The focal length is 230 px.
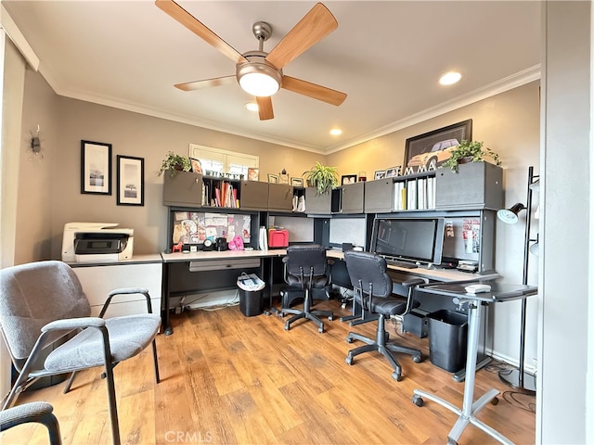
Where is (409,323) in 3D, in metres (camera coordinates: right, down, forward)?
(1.25, 1.12, 2.61)

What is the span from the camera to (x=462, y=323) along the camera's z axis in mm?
2092

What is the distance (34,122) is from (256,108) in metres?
2.01

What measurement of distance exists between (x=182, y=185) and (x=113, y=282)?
125 centimetres

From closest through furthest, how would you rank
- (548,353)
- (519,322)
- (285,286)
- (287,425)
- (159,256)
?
1. (548,353)
2. (287,425)
3. (519,322)
4. (159,256)
5. (285,286)

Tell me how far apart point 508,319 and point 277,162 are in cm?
340

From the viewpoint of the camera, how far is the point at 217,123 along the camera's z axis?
10.8ft

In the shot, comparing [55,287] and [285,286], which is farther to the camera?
[285,286]

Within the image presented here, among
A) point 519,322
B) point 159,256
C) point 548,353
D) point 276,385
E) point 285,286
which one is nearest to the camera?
point 548,353

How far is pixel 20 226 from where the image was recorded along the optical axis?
1.83 meters

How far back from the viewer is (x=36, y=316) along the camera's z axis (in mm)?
1320

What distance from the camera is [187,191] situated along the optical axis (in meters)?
2.89

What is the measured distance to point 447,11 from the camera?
1479mm

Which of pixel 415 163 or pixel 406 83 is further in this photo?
pixel 415 163

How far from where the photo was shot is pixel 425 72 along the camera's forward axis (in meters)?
2.10

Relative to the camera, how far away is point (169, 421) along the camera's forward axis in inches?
53.5

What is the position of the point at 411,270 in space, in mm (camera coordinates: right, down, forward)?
(1119, 467, 2293)

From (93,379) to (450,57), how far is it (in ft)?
12.1

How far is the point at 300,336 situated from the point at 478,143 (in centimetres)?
254

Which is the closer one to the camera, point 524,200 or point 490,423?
point 490,423

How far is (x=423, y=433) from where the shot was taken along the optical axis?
4.32 ft

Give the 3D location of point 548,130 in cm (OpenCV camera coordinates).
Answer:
(106, -39, 99)

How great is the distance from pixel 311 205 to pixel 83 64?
2.86 m
